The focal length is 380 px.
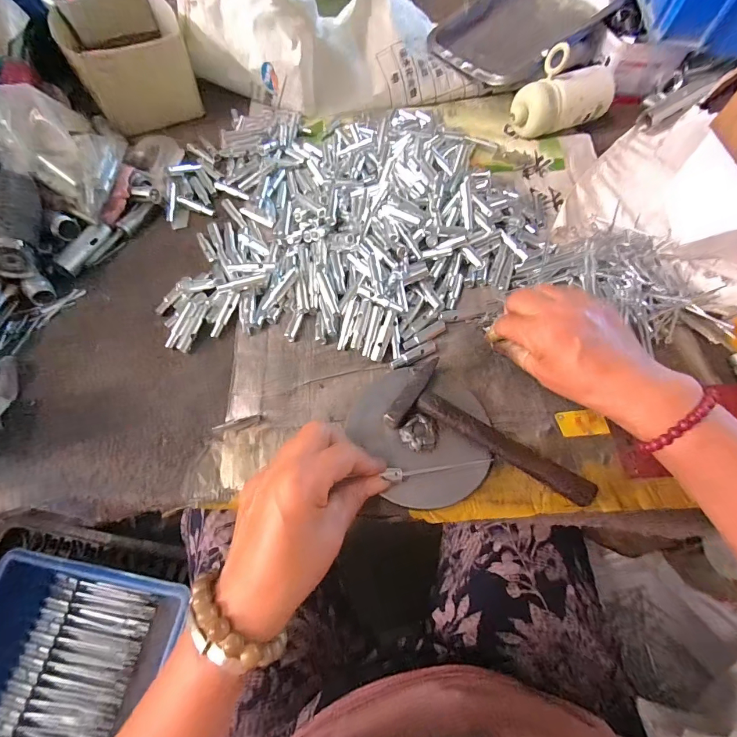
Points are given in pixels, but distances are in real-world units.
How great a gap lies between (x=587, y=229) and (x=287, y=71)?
1.451ft

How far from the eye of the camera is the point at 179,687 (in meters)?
0.222

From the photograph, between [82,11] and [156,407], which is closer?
[156,407]

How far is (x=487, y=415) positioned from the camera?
360 mm

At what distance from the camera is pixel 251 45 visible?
1.648 feet

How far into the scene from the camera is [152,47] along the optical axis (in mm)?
485

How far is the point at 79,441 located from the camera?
33.6 centimetres

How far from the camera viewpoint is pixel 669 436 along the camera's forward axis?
0.276m

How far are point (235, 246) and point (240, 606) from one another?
1.193 ft

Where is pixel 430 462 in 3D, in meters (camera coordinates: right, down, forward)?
(0.053, 0.080, 0.329)

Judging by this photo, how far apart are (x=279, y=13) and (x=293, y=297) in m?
0.355

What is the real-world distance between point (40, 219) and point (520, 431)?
21.28 inches

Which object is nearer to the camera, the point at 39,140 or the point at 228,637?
the point at 228,637

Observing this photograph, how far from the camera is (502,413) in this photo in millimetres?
363

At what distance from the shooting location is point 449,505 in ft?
1.041

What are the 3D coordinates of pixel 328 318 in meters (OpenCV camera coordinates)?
(-0.041, -0.051, 0.387)

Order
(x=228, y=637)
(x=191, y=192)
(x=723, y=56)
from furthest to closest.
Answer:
(x=723, y=56)
(x=191, y=192)
(x=228, y=637)

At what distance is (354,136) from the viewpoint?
52.6 cm

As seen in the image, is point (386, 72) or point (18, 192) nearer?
point (18, 192)

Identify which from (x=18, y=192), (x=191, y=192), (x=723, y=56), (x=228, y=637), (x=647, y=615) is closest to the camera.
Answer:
(x=228, y=637)

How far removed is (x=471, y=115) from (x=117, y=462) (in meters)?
0.649

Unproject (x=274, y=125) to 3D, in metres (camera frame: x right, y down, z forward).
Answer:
(-0.130, -0.334, 0.529)

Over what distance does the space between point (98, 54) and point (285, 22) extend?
226 mm
